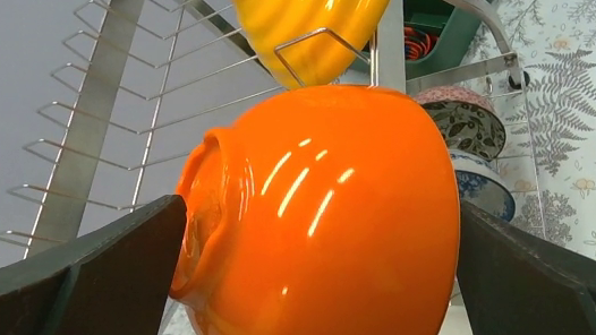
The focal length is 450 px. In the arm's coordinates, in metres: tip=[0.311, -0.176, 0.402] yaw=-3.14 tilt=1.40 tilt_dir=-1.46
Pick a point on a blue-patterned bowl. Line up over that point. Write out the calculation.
Blue-patterned bowl: pixel (482, 188)
Where the gripper would land: (314, 207)
Offset right in the image ≈ 0.007 m
Offset up in the image ≈ 0.109 m
Image right, in the arm's axes = (cos(yaw), sin(yaw)) = (cos(-3.14), sin(-3.14)) = (-1.000, -0.002)
Image up, in the arm's axes = (-sin(yaw), cos(yaw)) = (0.002, -1.000)
Move = offset right × image right + offset up × image up = 0.007 × (-1.000, -0.002) + 0.109 × (0.002, -1.000) = (-0.007, -0.109) m
New position = tip + move = (0.311, -0.176) + (-0.007, -0.109) = (0.304, -0.285) m
Distance to move = √((-0.007)² + (-0.109)²) = 0.109 m
Lined up before the move (within 0.02 m)? 0.109 ≥ 0.02, so no
